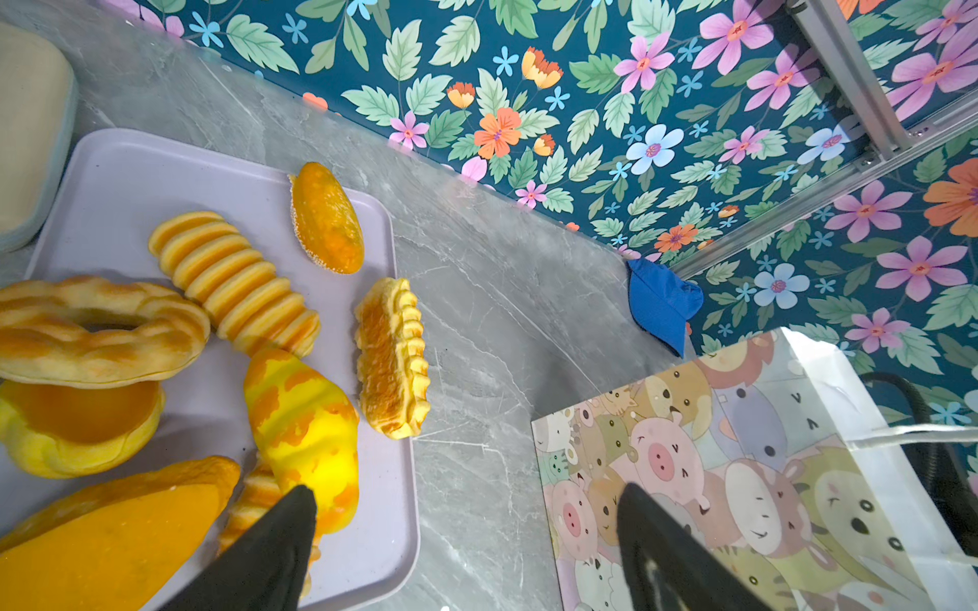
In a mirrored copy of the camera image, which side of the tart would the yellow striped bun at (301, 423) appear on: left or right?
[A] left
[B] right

[A]

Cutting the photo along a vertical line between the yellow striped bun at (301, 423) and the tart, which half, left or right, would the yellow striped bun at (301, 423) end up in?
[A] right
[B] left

[A]

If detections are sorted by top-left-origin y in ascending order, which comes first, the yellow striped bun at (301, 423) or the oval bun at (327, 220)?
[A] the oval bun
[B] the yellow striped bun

[A]

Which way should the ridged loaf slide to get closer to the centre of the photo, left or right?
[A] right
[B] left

[A]

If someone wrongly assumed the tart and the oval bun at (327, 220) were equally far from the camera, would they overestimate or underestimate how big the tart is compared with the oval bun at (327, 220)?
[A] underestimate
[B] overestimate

[B]

